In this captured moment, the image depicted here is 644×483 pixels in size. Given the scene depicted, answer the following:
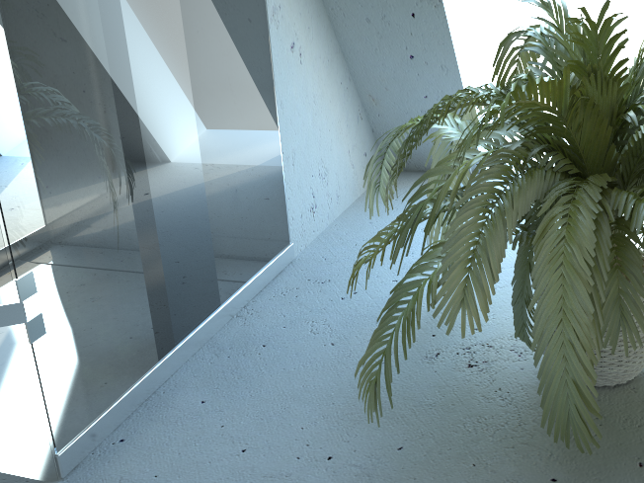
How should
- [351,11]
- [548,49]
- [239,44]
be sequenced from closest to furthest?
1. [548,49]
2. [239,44]
3. [351,11]

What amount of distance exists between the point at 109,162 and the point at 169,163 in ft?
0.81

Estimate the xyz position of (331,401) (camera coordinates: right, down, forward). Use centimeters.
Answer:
(2, 38, 207)

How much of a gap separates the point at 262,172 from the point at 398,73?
833 millimetres

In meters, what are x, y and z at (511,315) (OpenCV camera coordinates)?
(0.52, 0.20, 2.41)

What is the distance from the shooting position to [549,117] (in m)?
1.80

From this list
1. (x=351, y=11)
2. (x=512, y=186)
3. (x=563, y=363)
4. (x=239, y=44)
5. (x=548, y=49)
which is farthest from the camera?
(x=351, y=11)

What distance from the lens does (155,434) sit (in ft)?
6.58

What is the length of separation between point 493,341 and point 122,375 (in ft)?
3.09

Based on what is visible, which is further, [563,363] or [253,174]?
[253,174]

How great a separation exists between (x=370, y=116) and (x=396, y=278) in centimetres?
99

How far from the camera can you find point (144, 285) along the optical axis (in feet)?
6.94

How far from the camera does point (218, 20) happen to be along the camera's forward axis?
7.75ft

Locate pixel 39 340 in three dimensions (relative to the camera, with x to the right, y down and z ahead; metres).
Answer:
(-0.57, 0.20, 1.78)

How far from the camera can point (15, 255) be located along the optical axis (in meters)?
1.70

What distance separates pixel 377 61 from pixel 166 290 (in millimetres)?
1394

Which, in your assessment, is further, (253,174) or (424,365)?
(253,174)

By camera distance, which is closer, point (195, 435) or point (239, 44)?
point (195, 435)

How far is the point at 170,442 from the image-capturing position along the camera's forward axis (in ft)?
6.45

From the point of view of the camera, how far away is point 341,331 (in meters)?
2.40

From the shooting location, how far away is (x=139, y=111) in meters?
2.05

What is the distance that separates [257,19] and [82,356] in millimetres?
1164

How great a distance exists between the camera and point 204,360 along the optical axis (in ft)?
7.60
